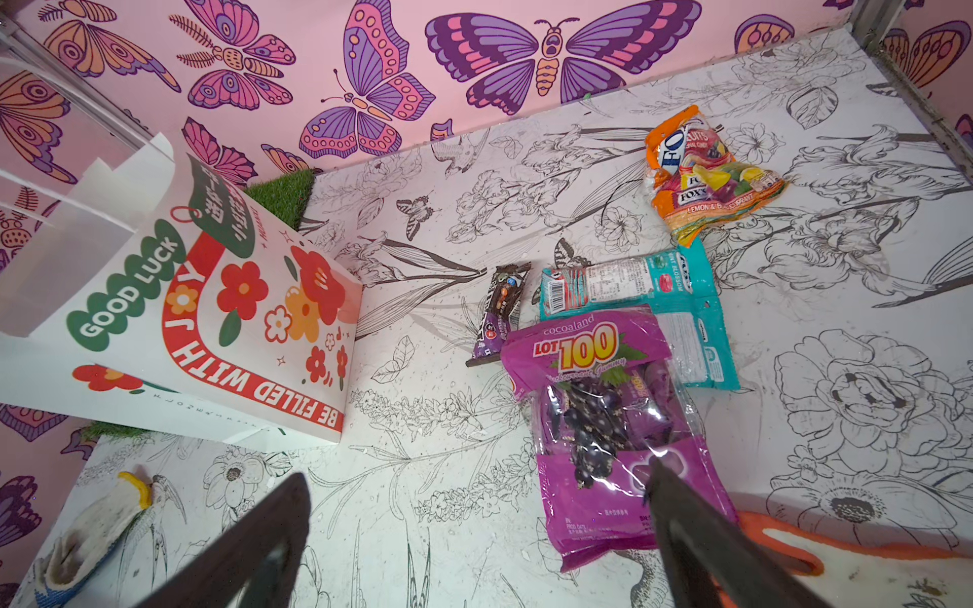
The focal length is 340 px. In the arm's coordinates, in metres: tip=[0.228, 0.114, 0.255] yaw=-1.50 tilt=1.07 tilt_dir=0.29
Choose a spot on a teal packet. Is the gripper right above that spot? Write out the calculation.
Teal packet: pixel (667, 281)
Where the gripper would land: (577, 517)
Gap right in the image ≈ 0.107 m
Gap up in the image ≈ 0.180 m
Image right, in the arm's axes = (cos(yaw), sin(yaw)) = (cos(-1.50), sin(-1.50)) = (0.071, -0.997)
Image up, in the arm's axes = (-sin(yaw), cos(yaw)) = (0.997, 0.071)
Move = gap right * image right + gap up * image up = 0.107 * (0.071, -0.997) + 0.180 * (0.997, 0.071) = (0.187, -0.094) m
Target = tip + move = (0.228, 0.114) + (0.187, -0.094) = (0.415, 0.020) m
Distance to move = sqrt(0.187^2 + (-0.094)^2) = 0.209 m
Lined up (within 0.02 m)? 0.209 >= 0.02, so no
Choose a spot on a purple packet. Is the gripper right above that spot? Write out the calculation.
Purple packet: pixel (501, 309)
Where the gripper would land: (577, 517)
Gap right in the image ≈ -0.059 m
Gap up in the image ≈ 0.189 m
Image right, in the arm's axes = (cos(yaw), sin(yaw)) = (cos(-1.50), sin(-1.50)) = (0.071, -0.997)
Image up, in the arm's axes = (-sin(yaw), cos(yaw)) = (0.997, 0.071)
Move = gap right * image right + gap up * image up = -0.059 * (0.071, -0.997) + 0.189 * (0.997, 0.071) = (0.184, 0.072) m
Target = tip + move = (0.228, 0.114) + (0.184, 0.072) = (0.412, 0.186) m
Distance to move = sqrt(0.184^2 + 0.072^2) = 0.198 m
Lined up (within 0.02 m)? 0.198 >= 0.02, so no
